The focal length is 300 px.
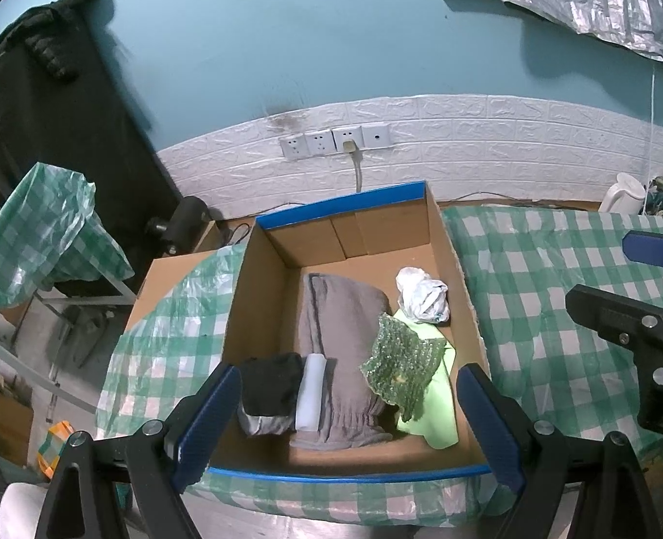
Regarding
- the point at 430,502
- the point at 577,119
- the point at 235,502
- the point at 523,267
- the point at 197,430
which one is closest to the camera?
the point at 197,430

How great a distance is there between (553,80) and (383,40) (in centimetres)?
47.1

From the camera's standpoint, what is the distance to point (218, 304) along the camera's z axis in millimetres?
455

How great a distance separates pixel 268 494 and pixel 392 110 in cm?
85.9

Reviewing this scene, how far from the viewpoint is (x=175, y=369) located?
0.40 m

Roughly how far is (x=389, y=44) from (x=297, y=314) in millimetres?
663

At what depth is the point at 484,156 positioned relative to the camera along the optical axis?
0.77 meters

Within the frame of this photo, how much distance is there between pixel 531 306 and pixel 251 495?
1.331 feet

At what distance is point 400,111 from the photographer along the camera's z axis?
0.72 metres

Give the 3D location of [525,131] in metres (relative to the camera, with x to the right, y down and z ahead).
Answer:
(0.555, -0.412, 0.664)

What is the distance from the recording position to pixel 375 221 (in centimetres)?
37.3

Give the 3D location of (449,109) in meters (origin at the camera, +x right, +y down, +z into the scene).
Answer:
(0.313, -0.439, 0.682)

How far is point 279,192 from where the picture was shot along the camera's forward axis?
101.8 cm

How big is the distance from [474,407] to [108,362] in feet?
4.30

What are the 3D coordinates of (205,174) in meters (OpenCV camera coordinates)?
(-0.461, -0.348, 0.981)

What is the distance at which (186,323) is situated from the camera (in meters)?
0.44

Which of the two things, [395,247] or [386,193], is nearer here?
[386,193]

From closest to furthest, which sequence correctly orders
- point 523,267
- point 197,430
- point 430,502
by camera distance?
point 197,430
point 430,502
point 523,267

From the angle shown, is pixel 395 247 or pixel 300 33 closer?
pixel 395 247

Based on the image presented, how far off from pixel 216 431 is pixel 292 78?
83.1cm

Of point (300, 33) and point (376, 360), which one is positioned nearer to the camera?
point (376, 360)

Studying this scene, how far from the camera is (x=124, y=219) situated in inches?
32.02

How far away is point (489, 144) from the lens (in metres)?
0.73
